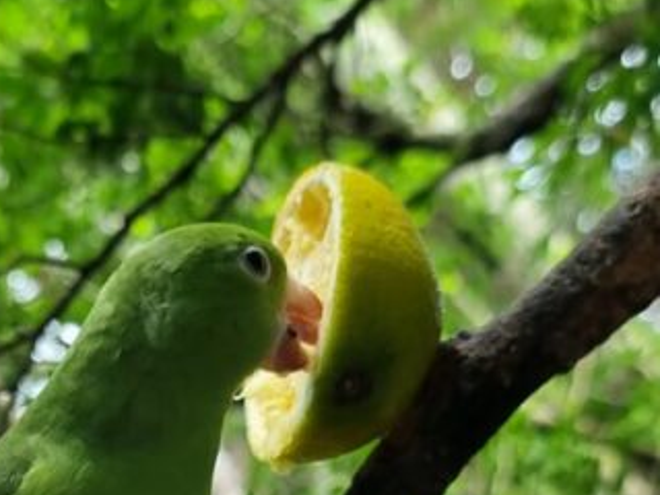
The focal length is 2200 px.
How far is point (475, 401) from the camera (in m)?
0.558
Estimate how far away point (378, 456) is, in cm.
56.2
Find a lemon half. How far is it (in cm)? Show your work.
Location: (353, 320)
Edge pixels: (324, 454), (368, 172)
Size in the image = √((368 - 324)² + (454 - 172)²) = 285 px
True size ≈ 7.2 cm
Depth = focal length · true size / size in the image = 2200 · 7.2 / 285 = 55.6 cm
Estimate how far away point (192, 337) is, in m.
0.586
